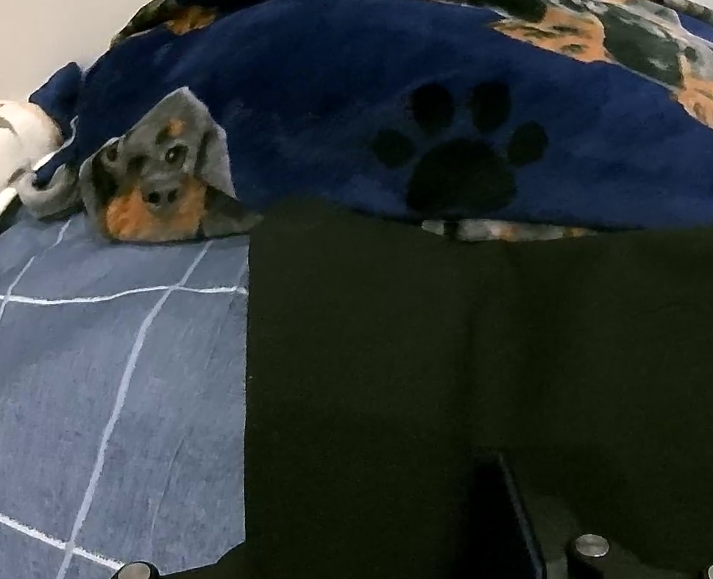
> quick check: the spot at pixel 404,113 or the blue grid sheet located at 53,396 closer to cam? Not visible? Then just say "None".
The blue grid sheet located at 53,396
> how far away is the navy dog-print blanket located at 347,63 from the camera in this shot
(in mm)
Not visible? Then just say "None".
201 mm
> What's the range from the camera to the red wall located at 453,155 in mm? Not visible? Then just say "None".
None
